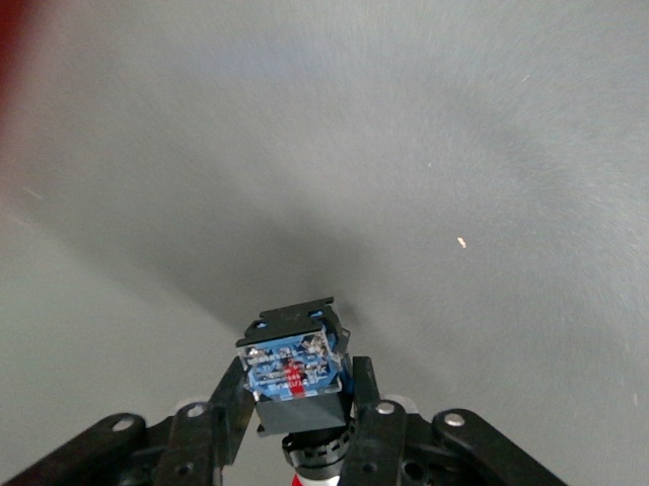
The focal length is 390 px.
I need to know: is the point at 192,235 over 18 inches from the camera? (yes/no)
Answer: No.
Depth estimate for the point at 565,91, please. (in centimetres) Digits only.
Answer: 13.9
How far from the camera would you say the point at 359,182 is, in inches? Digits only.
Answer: 6.5
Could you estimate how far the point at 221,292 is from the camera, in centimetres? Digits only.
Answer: 19.6
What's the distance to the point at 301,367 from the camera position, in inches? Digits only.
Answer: 5.3
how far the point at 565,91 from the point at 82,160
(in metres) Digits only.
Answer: 0.209
